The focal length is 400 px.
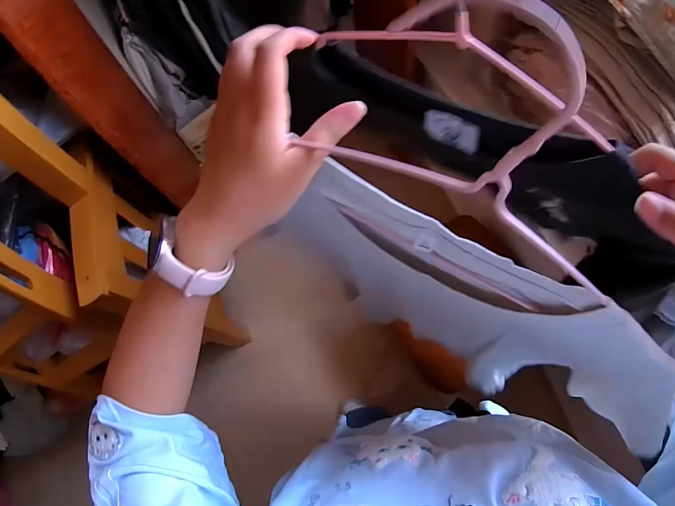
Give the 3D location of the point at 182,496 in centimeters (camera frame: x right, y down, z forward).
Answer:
(-11.2, 16.3, 22.1)

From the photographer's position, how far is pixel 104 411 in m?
0.243

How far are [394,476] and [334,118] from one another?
0.266 meters

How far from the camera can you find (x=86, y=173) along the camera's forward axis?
0.776 metres

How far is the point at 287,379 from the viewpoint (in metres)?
1.588

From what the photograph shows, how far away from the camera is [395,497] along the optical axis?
0.252 m

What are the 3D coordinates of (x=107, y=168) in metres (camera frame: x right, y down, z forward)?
(-0.620, -0.229, 0.918)

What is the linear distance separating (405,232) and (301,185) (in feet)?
0.266

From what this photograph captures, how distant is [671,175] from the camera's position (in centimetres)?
16.4

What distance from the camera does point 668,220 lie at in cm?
14.8

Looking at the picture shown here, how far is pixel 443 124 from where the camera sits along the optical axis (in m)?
0.280

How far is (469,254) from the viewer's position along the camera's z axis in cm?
25.0

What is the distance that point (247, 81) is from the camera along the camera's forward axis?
0.689ft

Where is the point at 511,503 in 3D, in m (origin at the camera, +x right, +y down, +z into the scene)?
(0.114, 0.170, 0.211)
